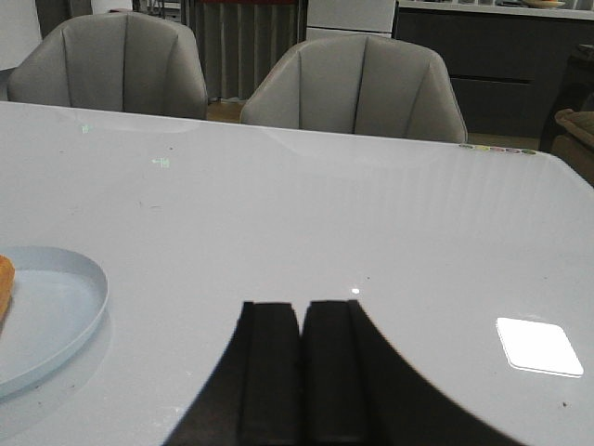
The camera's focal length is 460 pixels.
Given the spot at (299, 150) and the plate at (65, 308), the farther one from the lens is the spot at (299, 150).
From where the picture was taken, the spot at (310, 64) is about 1025 millimeters away.
distance from the plate at (65, 308) to the spot at (361, 228) is roughly 326 millimeters
Of the spot at (434, 73) and the spot at (361, 228), the camera is closer to the spot at (361, 228).
The real-world distance between the spot at (256, 115) and the spot at (434, 73) is approximately 390 millimeters.
